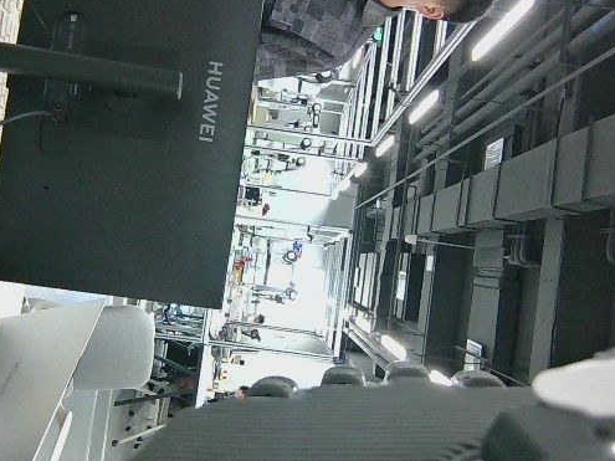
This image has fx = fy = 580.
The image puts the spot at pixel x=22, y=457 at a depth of 0.754 metres.
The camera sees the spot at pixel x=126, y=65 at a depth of 0.697 metres.
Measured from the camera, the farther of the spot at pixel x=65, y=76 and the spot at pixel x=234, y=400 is the spot at pixel x=65, y=76.
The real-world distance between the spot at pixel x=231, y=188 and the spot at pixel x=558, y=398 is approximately 0.683 metres.
